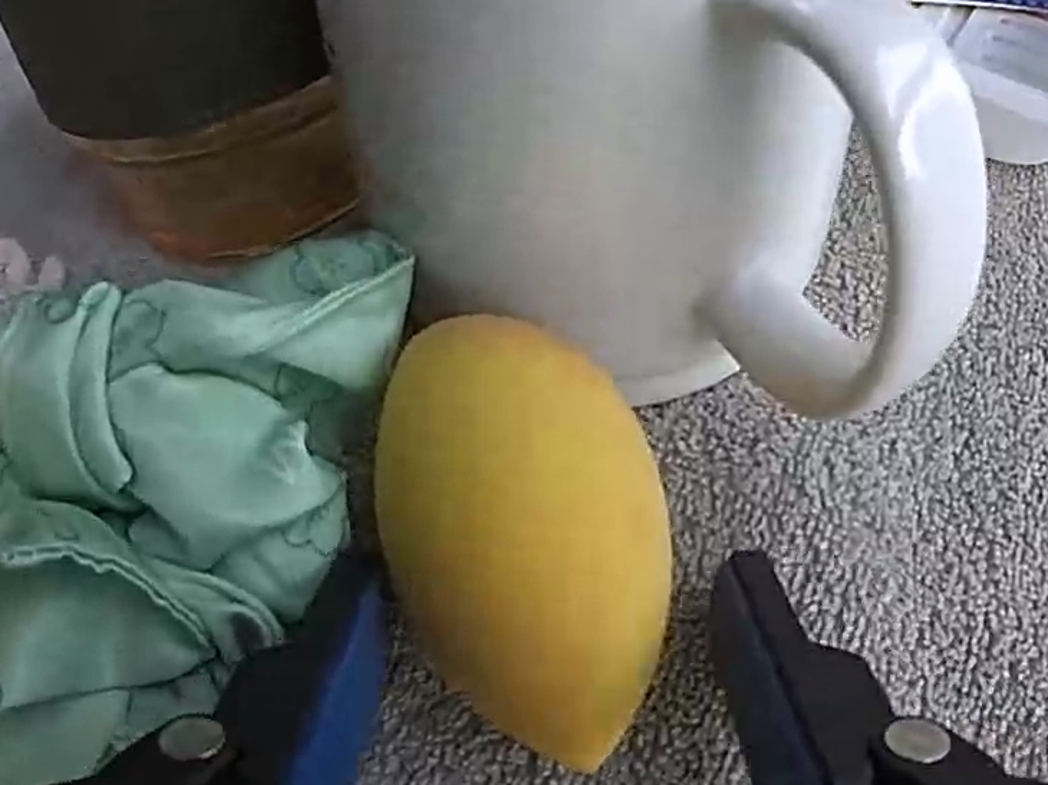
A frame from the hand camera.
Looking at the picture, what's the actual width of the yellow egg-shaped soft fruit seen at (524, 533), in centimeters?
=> I'd put it at 3.7 cm.
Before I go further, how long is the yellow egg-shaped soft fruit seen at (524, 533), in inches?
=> Best guess, 2.3 in.
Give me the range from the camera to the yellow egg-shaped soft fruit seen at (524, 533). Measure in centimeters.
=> Approximately 10.1 cm.
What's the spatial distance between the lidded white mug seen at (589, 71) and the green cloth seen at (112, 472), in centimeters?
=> Approximately 7.6 cm.
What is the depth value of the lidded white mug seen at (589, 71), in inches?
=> Maybe 4.0 in.
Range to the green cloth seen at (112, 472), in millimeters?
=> Close to 98 mm.
